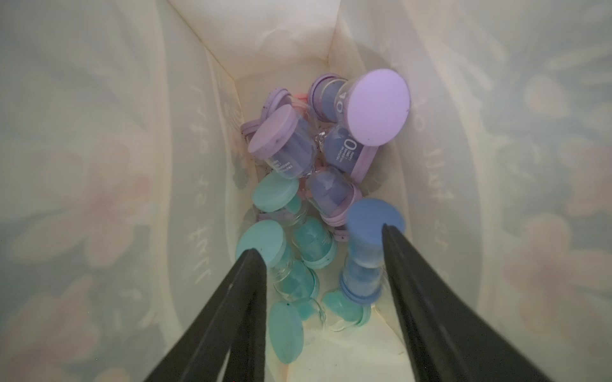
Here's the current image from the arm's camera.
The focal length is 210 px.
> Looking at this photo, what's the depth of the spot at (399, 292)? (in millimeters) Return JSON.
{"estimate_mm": 79}
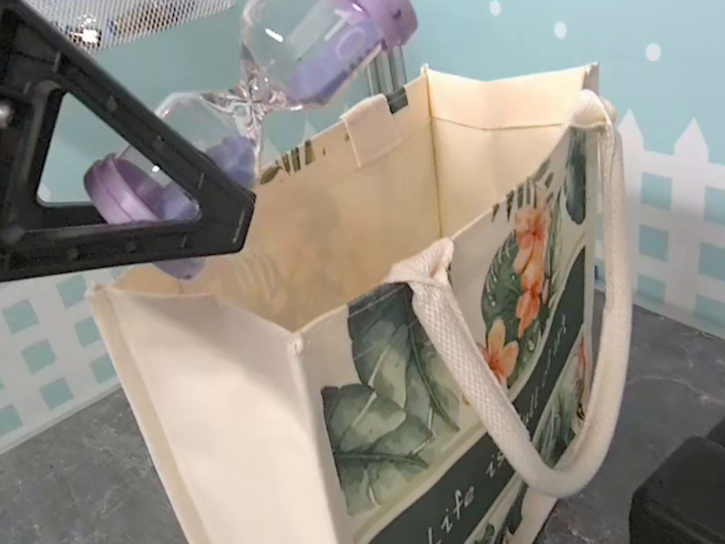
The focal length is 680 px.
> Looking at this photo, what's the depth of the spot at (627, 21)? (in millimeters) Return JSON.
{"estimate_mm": 620}
